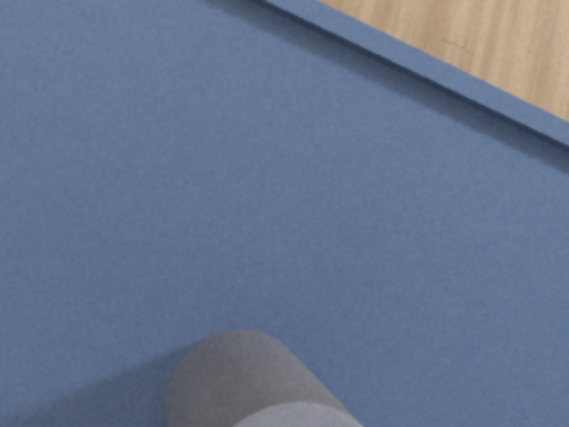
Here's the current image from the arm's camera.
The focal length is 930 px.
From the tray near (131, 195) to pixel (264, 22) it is 5.8 centimetres.
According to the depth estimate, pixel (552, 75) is 26.7 centimetres from the camera.
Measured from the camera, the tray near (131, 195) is 24.3 centimetres away.
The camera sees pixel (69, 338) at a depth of 24.3 centimetres.
